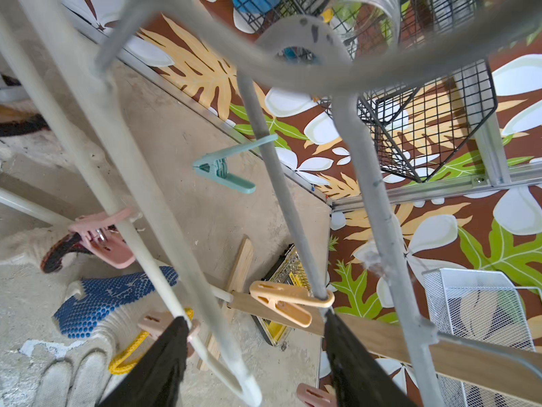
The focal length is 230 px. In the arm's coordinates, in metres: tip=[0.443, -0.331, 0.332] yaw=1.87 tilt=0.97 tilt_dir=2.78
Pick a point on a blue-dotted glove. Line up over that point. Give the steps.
Blue-dotted glove: at (105, 299)
Spot straight below the gripper: (109, 280)
Gap right in the image ≈ -0.008 m
Gap up in the image ≈ -0.019 m
Image right, in the arm's axes = (cos(yaw), sin(yaw)) = (cos(1.87), sin(1.87)) = (-0.295, 0.956)
Image up, in the arm's axes = (-sin(yaw), cos(yaw)) = (-0.956, -0.295)
Move = gap right · image right + gap up · image up = -0.008 · (-0.295, 0.956) + (-0.019) · (-0.956, -0.295) = (0.021, -0.002) m
Goal = tip + move = (0.443, -0.331) + (0.021, -0.002) = (0.464, -0.333) m
Length of the move = √(0.021² + (-0.002)²) = 0.021 m
Lined up before the move (within 0.02 m)? 0.021 ≥ 0.02, so no
